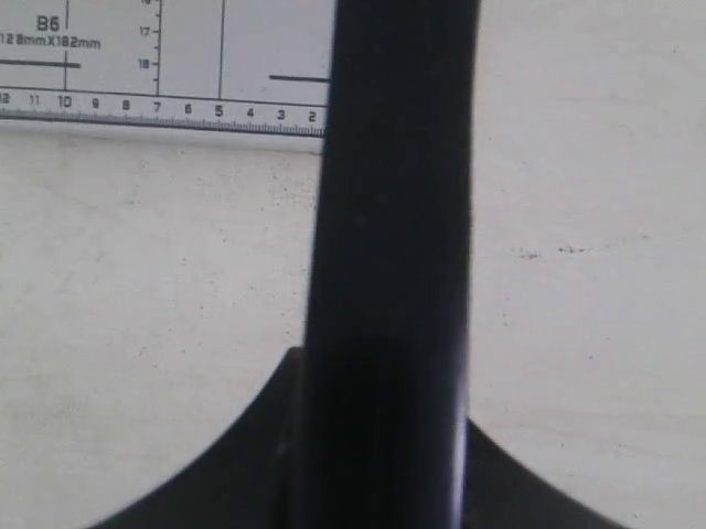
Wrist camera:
In camera coordinates, point x=289, y=236 has a depth of 8.5 in.
The depth of point x=236, y=402 is 8.8 in.
Between point x=94, y=129 and point x=537, y=224, the lens is nearest to point x=94, y=129.
Judging by eye, point x=175, y=398 is 8.8 in from the camera.
Straight-line distance, point x=537, y=224 to point x=107, y=354: 7.1 in.
